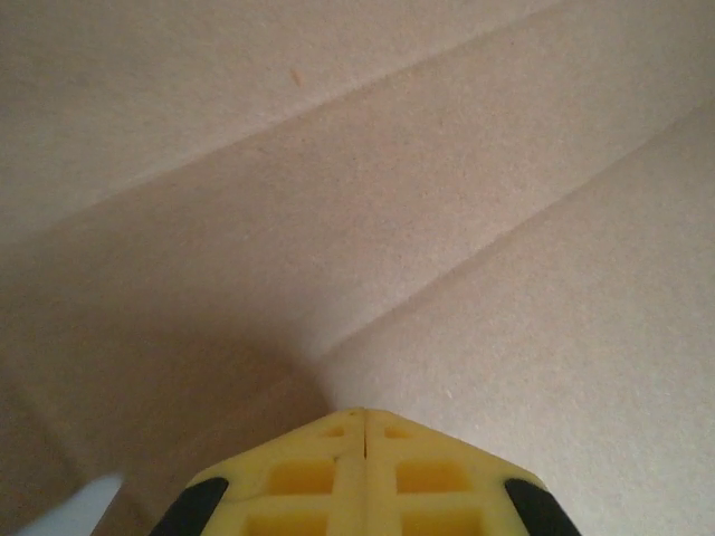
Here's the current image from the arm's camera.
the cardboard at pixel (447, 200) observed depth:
11.7 cm
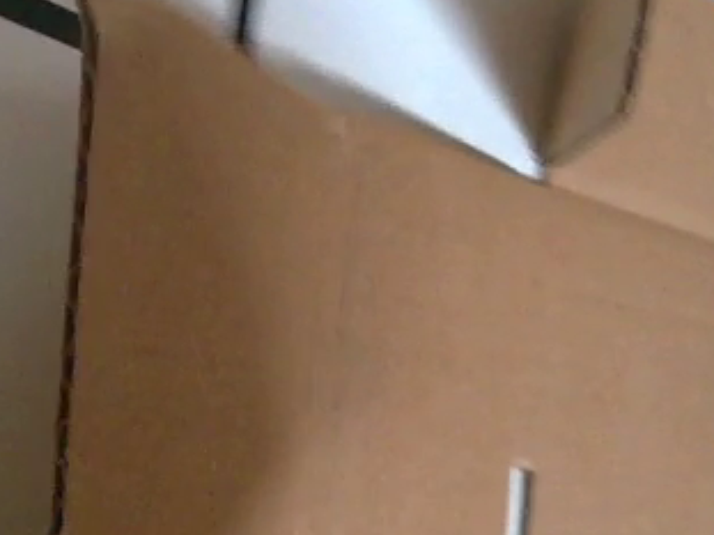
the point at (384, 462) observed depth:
13.0 cm
